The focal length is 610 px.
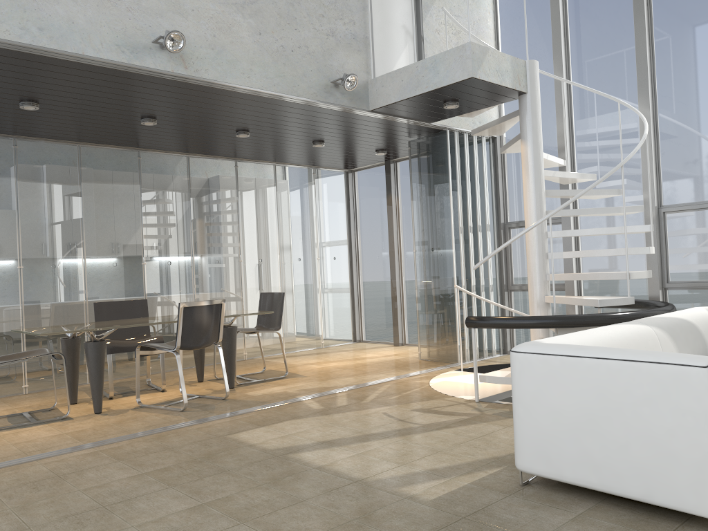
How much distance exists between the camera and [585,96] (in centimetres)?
680

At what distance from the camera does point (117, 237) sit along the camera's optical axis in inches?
280

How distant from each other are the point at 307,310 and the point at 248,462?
5.28 metres

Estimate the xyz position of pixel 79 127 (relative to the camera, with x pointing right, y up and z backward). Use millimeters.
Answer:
(-2761, 1389, -6176)

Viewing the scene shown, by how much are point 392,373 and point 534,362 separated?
12.2 feet

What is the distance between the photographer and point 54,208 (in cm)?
666

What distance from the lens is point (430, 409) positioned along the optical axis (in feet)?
15.8

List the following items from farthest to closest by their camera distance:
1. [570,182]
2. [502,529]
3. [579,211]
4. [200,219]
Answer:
[200,219] > [570,182] > [579,211] > [502,529]

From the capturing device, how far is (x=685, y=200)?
607 centimetres

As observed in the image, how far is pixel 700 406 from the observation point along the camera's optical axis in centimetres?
240

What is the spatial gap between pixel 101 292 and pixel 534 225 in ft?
15.9

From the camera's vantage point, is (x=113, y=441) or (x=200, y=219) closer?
(x=113, y=441)

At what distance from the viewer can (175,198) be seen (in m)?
7.63

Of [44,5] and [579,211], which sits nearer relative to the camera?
[44,5]

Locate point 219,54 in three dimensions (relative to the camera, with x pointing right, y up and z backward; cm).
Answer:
(-109, 171, -496)

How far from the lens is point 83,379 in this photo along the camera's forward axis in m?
6.81

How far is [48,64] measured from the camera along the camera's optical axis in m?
4.38

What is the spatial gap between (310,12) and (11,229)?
377 centimetres

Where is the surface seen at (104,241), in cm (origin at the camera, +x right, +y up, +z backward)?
(-286, 27, -702)

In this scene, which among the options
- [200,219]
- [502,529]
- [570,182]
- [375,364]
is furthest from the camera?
[200,219]

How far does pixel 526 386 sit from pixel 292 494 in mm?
1293

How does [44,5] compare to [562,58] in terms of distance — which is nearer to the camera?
[44,5]

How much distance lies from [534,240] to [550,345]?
295 cm
